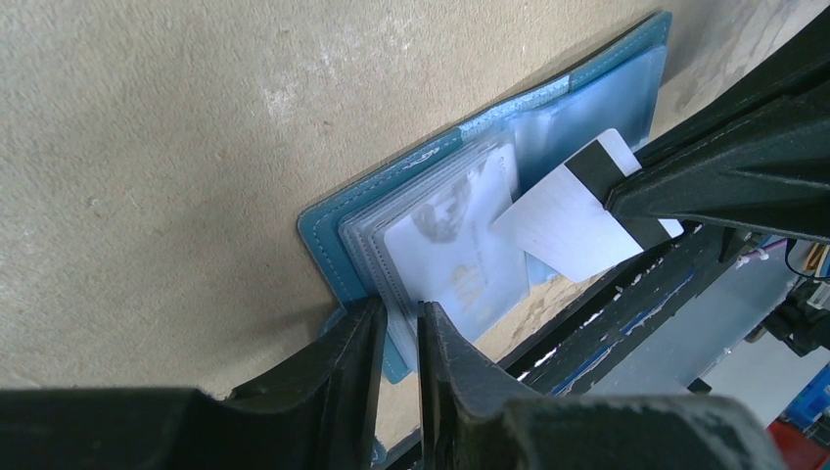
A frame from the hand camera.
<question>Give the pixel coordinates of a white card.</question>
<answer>(568, 220)</answer>
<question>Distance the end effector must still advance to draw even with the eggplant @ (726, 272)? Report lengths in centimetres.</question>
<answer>The camera can't see the eggplant from here.</answer>
